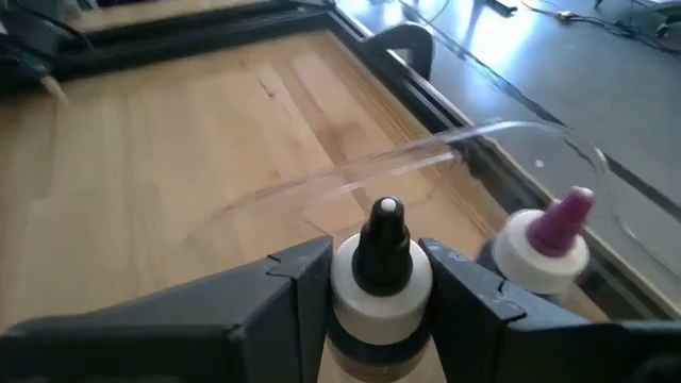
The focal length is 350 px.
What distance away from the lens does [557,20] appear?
2403 mm

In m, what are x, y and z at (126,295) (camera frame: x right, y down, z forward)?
(-0.135, 0.063, 0.208)

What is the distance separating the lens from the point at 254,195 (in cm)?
26.0

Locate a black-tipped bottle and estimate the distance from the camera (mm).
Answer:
(380, 265), 81 mm

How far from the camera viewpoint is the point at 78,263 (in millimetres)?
222

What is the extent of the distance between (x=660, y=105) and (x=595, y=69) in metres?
0.390

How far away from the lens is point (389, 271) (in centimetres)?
8.2

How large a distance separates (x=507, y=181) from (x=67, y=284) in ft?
0.996

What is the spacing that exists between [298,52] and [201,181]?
0.698 ft

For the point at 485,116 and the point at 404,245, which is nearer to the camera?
the point at 404,245

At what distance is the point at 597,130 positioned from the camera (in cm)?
161.3

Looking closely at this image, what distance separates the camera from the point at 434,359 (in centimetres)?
18.4

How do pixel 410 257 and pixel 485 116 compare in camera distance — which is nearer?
pixel 410 257

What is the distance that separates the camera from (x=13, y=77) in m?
0.327

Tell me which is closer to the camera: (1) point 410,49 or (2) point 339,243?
(2) point 339,243

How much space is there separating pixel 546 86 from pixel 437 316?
2146 mm

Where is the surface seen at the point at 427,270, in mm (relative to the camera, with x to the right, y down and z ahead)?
(21, 20, 90)

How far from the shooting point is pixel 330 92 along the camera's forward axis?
1.151ft
